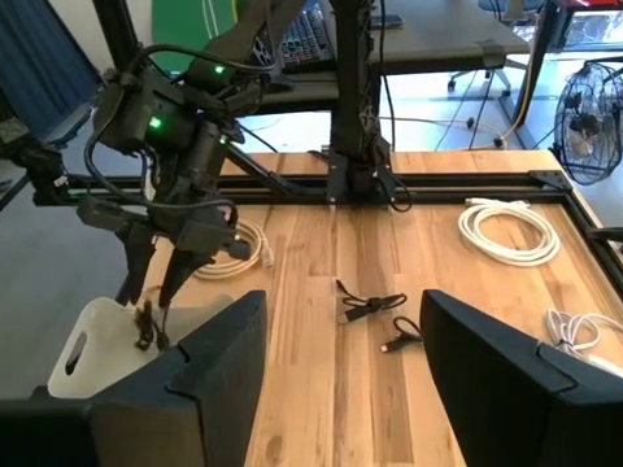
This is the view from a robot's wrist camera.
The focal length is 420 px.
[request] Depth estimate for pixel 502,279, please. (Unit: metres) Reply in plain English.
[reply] Pixel 502,279 lies at roughly 0.64 m from the camera.
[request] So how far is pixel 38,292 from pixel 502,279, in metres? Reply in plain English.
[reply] The distance from pixel 38,292 to pixel 502,279 is 1.88 m.
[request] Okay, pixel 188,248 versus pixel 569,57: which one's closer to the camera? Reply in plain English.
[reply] In this photo, of pixel 188,248 and pixel 569,57, the one closer to the camera is pixel 188,248.
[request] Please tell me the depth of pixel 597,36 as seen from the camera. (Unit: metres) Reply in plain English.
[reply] In this image, the depth of pixel 597,36 is roughly 3.34 m.
